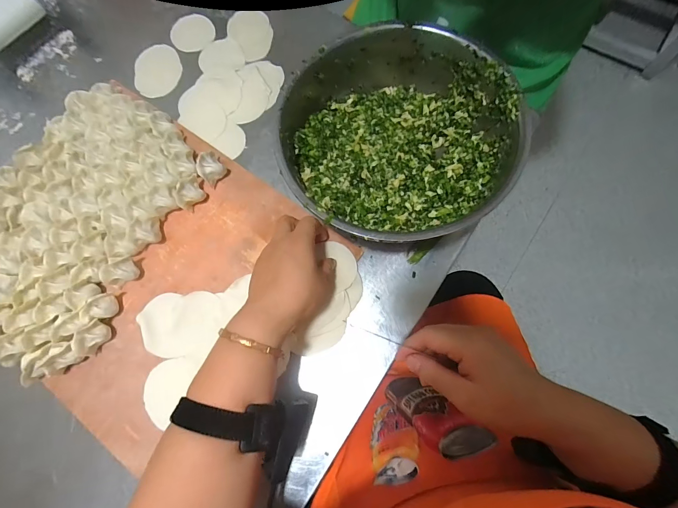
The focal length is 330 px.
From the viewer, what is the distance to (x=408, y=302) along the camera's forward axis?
0.411 meters

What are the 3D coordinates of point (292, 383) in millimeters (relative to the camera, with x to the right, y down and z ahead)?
(-55, 153, 388)

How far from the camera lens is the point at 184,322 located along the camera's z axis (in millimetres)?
398

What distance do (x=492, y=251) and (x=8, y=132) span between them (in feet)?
3.777

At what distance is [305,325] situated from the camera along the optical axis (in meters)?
0.390

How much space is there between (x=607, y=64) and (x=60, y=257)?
1756 millimetres

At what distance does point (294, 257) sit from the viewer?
1.078 ft

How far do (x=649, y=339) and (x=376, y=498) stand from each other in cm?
114.5

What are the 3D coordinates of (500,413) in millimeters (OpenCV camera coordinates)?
(125, 123, 253)

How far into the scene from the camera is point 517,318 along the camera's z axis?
1013 mm

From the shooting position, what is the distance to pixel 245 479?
0.831 feet

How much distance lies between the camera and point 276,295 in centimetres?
30.4

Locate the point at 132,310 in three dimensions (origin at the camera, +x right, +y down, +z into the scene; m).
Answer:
(-0.257, 0.071, 0.409)

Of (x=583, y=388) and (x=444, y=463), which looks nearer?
(x=444, y=463)

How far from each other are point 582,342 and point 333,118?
0.993 m

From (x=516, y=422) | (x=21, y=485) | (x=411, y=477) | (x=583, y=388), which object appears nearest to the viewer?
(x=516, y=422)

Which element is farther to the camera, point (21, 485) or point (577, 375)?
point (577, 375)

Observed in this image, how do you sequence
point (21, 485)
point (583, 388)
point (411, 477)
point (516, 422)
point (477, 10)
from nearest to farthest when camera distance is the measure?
point (516, 422) → point (411, 477) → point (21, 485) → point (477, 10) → point (583, 388)

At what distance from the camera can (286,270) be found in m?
0.320

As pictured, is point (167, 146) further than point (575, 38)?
No

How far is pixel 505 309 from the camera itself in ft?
1.976

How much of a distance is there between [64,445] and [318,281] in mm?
358

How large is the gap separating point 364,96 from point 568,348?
0.945 meters
